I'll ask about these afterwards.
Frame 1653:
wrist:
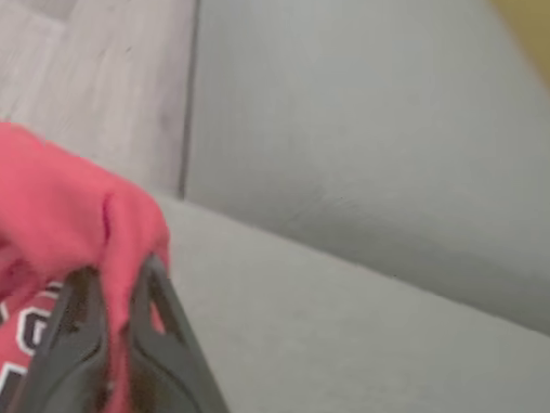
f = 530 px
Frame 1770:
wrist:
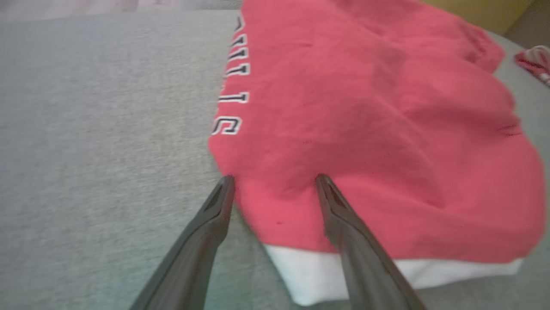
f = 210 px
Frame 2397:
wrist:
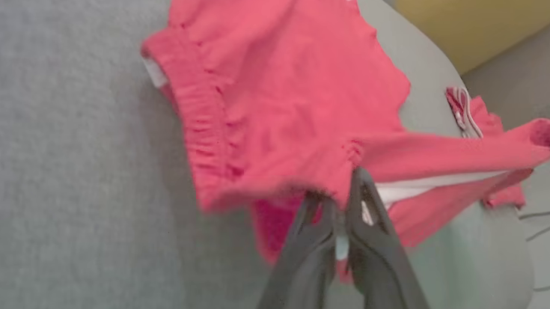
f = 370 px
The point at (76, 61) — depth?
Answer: 18.7 cm
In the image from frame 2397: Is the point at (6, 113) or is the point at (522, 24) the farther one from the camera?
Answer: The point at (522, 24)
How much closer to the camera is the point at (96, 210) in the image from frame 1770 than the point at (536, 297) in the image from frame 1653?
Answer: 57.2 cm
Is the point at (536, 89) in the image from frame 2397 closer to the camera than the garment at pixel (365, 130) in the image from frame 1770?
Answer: No
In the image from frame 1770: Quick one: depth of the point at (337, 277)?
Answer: 8.9 cm
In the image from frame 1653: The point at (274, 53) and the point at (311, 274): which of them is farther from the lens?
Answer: The point at (274, 53)
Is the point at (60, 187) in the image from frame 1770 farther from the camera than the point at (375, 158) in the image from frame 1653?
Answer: No
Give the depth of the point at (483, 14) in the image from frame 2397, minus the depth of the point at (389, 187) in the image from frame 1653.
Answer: 16.7 cm
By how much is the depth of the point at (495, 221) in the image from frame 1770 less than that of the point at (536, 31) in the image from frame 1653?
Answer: 113.9 cm
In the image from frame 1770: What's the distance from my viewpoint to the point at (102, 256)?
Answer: 8.9 cm
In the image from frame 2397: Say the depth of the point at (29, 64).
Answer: 17.5 cm
